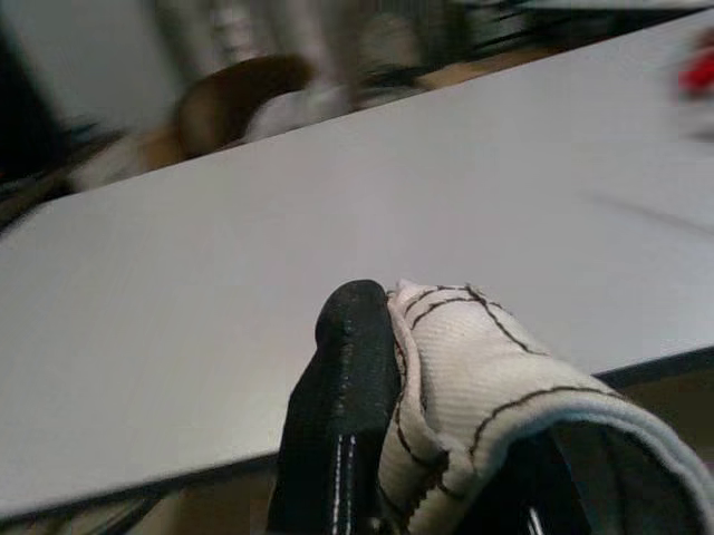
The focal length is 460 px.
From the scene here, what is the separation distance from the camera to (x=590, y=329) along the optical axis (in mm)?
253

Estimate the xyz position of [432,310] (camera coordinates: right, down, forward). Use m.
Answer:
(0.012, 0.006, 0.074)

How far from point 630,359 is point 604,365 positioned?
0.014 m

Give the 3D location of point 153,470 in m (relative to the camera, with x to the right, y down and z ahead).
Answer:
(-0.111, 0.108, 0.248)

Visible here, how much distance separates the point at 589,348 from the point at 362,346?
0.217 metres

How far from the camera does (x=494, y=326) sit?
0.068 meters

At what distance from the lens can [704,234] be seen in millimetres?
292

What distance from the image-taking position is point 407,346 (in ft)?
0.223

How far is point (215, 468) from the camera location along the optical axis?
0.248 meters

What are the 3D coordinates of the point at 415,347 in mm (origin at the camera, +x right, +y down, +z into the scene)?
(9, 11, 68)

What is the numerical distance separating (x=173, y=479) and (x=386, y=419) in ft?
0.778

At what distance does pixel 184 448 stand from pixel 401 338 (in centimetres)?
23.1

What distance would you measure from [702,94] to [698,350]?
1.264 ft

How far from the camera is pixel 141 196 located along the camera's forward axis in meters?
0.806

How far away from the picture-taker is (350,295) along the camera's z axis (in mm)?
80

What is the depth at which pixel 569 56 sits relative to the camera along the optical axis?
827 millimetres

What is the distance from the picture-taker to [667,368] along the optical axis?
0.229m
